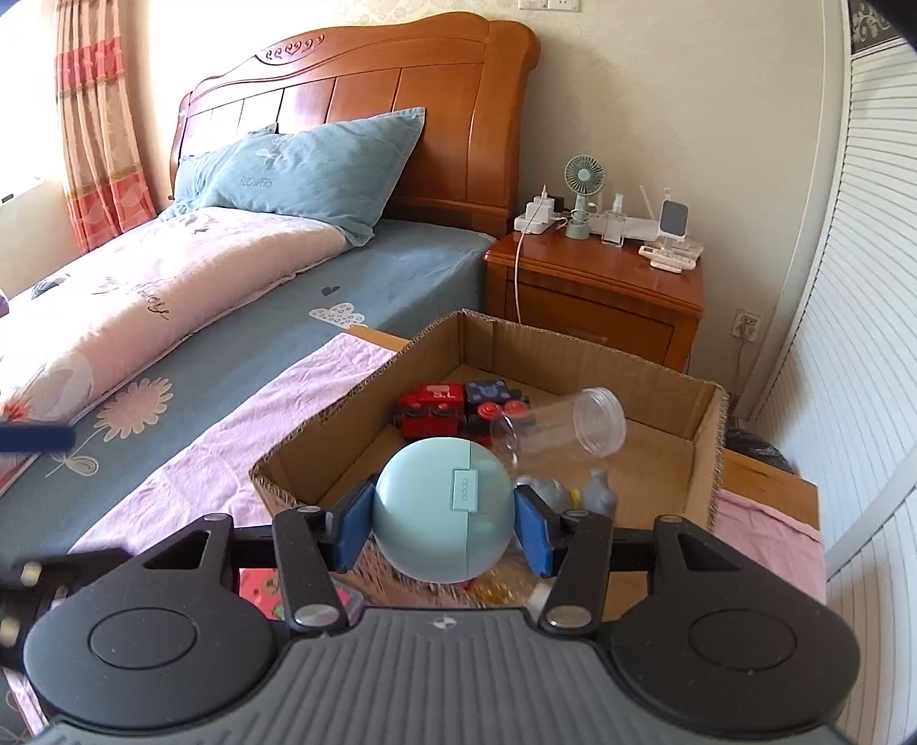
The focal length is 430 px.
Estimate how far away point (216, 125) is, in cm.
137.0
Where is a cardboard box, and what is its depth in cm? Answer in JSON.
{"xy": [666, 466], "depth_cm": 31.1}
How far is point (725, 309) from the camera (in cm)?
100.9
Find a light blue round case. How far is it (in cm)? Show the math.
Location: (444, 508)
Opposite edges: (439, 582), (448, 437)
Size in pixels = √((448 - 439)² + (582 - 437)²) = 145 px
Physical size ≈ 4.3 cm
Depth = focal length · physical size / size in pixels = 430 · 4.3 / 145 = 12.8 cm
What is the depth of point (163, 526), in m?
0.28
